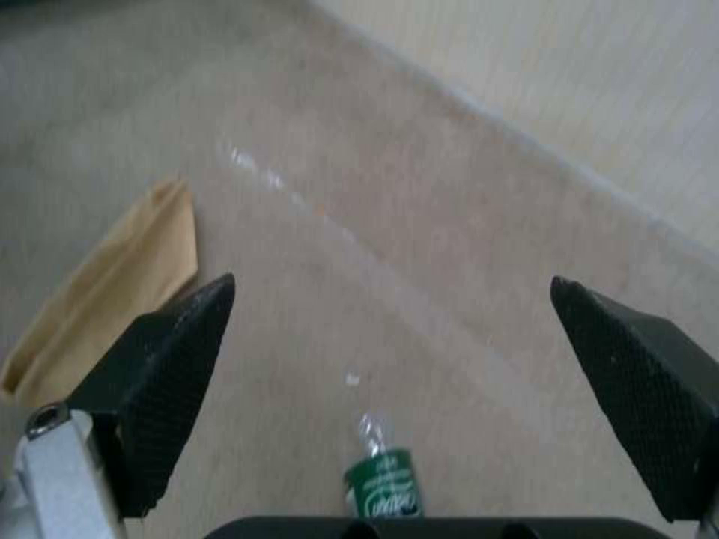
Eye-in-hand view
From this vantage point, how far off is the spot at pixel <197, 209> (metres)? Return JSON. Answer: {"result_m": 0.400}
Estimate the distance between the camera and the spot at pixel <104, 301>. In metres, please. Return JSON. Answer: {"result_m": 0.320}
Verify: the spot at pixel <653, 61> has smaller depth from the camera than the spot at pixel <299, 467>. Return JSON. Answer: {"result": false}
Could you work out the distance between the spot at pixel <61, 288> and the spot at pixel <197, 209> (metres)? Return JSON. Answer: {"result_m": 0.133}
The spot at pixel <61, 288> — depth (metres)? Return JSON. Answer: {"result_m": 0.310}
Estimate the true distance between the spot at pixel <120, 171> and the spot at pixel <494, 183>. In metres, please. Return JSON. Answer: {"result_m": 0.481}
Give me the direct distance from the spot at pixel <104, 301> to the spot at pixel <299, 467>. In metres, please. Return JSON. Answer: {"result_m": 0.204}
